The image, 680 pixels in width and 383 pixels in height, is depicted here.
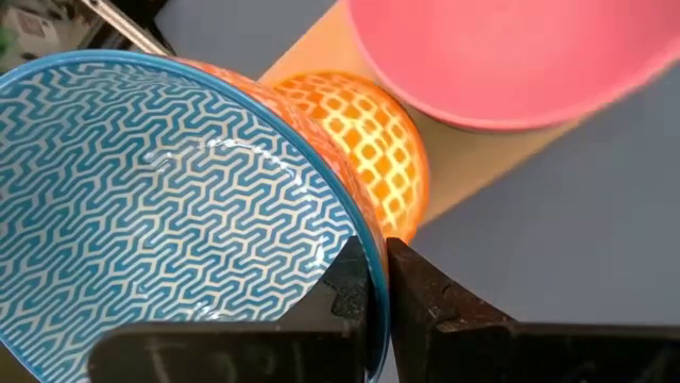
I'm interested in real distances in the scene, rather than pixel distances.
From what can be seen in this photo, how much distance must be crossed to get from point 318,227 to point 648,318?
40.1cm

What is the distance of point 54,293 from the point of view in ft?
0.407

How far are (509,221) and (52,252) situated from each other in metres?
0.411

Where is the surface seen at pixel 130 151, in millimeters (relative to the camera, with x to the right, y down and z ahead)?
(-79, -15, 127)

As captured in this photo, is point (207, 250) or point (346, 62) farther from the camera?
point (346, 62)

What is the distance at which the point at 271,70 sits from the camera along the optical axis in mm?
307

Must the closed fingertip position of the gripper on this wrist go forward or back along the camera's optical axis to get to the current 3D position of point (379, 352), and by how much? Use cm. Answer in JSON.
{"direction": "back", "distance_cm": 2.6}

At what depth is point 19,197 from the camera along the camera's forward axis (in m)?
0.118

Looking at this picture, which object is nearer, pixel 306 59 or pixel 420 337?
pixel 420 337

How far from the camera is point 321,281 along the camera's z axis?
0.075m

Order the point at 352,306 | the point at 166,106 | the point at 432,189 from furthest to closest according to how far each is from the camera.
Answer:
the point at 432,189 → the point at 166,106 → the point at 352,306

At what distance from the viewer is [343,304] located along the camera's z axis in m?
0.065

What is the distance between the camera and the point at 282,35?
47.7cm

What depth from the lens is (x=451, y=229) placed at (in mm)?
429

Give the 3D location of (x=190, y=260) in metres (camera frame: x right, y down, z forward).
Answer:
(-0.061, 0.028, 0.140)

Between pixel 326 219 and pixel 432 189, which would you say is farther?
pixel 432 189

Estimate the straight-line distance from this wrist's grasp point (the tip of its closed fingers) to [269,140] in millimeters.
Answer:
58

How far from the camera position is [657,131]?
34.0 cm

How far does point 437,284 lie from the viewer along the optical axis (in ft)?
0.233

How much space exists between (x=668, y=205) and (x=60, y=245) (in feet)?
1.558

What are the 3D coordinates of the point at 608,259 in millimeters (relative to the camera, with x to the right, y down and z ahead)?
(282, 70, 358)

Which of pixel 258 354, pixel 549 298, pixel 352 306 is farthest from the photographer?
pixel 549 298

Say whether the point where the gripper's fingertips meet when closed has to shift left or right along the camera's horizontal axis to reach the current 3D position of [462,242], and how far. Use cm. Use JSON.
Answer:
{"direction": "right", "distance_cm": 14.0}

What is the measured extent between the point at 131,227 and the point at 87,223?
15mm

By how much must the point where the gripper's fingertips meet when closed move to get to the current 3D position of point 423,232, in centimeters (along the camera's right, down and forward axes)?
(9.6, 3.2, 33.4)
